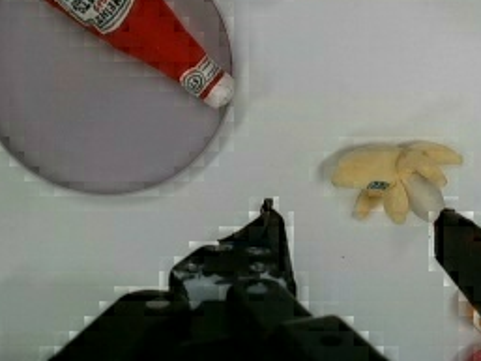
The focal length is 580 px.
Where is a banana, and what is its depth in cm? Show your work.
Position in the image: (392, 174)
Opposite edges: (334, 186), (446, 180)
Span in the image = √((446 - 334)² + (186 - 180)²) = 112 px
Physical span ≈ 11.4 cm
Distance from the camera = focal length · physical span / span in the image = 580 · 11.4 / 112 = 59.0 cm
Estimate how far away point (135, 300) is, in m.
0.10
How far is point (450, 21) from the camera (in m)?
0.61
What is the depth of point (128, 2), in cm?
52.6
